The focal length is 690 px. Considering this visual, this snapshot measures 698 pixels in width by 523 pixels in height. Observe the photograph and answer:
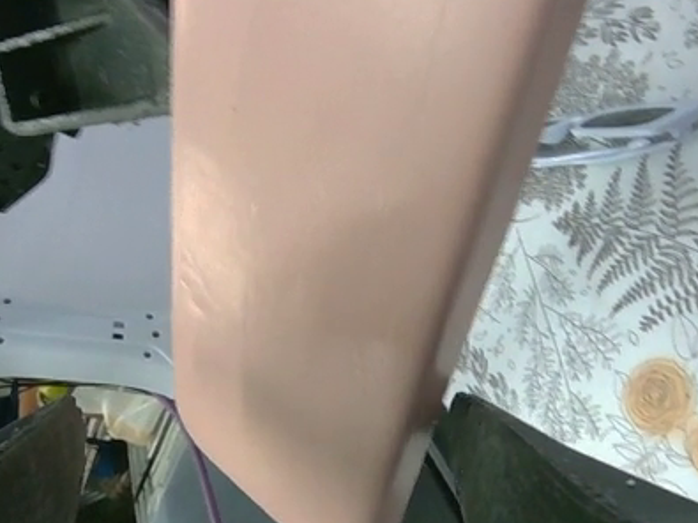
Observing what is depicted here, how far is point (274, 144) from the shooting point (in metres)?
0.130

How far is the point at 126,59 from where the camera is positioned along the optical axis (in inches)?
6.33

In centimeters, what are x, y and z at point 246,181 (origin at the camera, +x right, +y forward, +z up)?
(-2.1, 13.8, 1.6)

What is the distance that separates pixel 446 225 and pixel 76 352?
452 mm

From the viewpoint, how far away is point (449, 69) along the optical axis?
102mm

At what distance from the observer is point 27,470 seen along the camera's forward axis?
0.337 feet

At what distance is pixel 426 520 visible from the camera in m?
0.494

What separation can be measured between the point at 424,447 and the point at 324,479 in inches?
1.04

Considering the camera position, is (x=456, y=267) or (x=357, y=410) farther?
(x=357, y=410)

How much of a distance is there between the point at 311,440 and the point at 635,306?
0.300 meters

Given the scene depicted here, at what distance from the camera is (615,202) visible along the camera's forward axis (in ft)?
1.415

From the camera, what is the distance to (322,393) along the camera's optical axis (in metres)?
0.144

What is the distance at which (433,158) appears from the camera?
10.8 centimetres

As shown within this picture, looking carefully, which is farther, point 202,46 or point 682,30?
point 682,30

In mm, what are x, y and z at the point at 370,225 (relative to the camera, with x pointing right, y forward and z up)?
(3, 120, 6)

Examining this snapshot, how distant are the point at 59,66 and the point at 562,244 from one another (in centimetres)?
34.7

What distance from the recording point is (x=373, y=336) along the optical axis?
12.8 centimetres

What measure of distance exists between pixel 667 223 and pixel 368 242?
325 mm

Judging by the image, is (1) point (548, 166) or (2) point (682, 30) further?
(1) point (548, 166)

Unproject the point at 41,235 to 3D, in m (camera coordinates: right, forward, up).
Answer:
(-0.362, 0.785, 0.031)

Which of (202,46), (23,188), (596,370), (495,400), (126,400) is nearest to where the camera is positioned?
(202,46)

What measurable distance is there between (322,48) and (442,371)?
6.0cm

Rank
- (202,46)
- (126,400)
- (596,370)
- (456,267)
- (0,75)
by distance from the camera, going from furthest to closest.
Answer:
(126,400)
(596,370)
(0,75)
(202,46)
(456,267)
